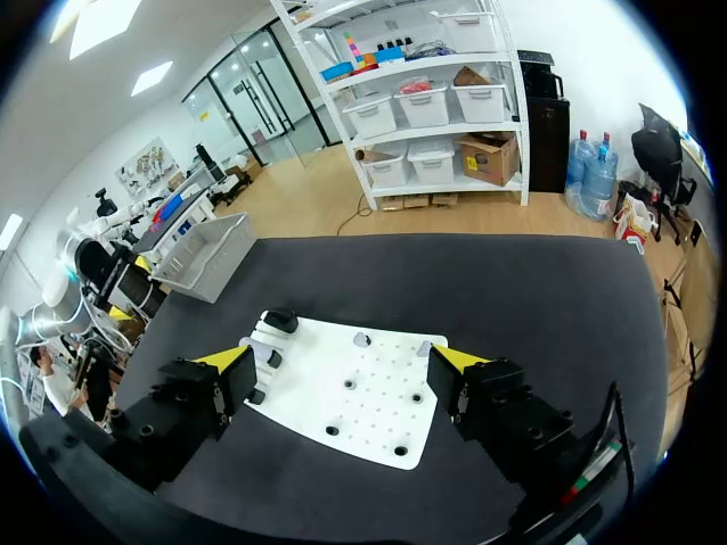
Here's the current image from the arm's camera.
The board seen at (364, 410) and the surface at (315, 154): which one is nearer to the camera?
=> The board seen at (364, 410).
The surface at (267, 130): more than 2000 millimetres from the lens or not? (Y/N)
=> Y.
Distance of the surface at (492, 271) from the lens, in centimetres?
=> Around 30.1 centimetres.
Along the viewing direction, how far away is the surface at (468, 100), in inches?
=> Around 37.1 inches.
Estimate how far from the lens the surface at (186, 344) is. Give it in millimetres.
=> Around 415 millimetres.
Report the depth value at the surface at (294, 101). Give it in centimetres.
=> Around 286.1 centimetres.
